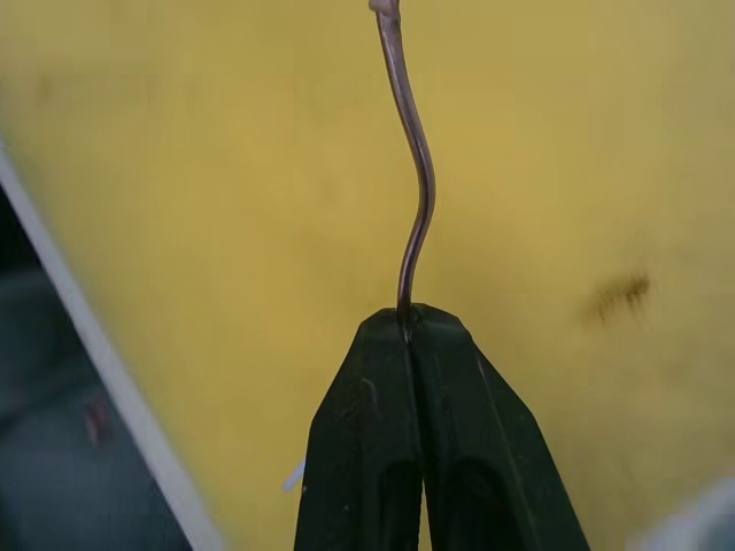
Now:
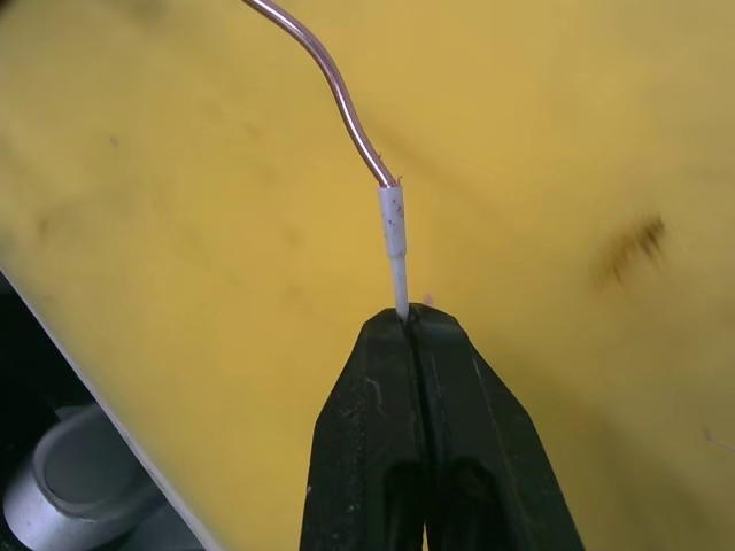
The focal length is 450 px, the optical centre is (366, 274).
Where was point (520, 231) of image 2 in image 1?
[538, 254]
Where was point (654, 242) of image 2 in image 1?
[637, 298]
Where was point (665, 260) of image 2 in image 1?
[642, 315]
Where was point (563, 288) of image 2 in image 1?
[557, 315]
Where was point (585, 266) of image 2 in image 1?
[580, 302]
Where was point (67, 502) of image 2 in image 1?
out of view
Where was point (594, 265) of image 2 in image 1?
[587, 303]
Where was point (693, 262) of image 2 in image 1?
[661, 324]
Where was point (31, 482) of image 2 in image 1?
out of view
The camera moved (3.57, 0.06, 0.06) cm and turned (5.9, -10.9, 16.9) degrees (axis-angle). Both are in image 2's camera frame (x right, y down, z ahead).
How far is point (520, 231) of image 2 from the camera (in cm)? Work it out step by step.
In image 1: (538, 254)
Lens distortion: small
Corrected for the turn = (538, 254) rotated by (-5.9, 10.9, -16.9) degrees = (635, 233)
Shift in x = 635 - 520 = 115 px
Pixels from centre = 635 - 366 = 269 px
Depth = (focal length × move right - pixels from centre × move ahead) / shift = (450 × 3.57 - 269 × 0.06) / 115 = (1606.5 - 16.14) / 115 = 1590.36 / 115 = 13.8 cm
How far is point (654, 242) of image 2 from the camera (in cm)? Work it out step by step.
In image 1: (637, 298)
Lens distortion: small
Corrected for the turn = (637, 298) rotated by (-5.9, 10.9, -16.9) degrees = (772, 245)
Shift in x = 772 - 654 = 118 px
Pixels from centre = 772 - 366 = 406 px
Depth = (focal length × move right - pixels from centre × move ahead) / shift = (450 × 3.57 - 406 × 0.06) / 118 = (1606.5 - 24.36) / 118 = 1582.14 / 118 = 13.4 cm
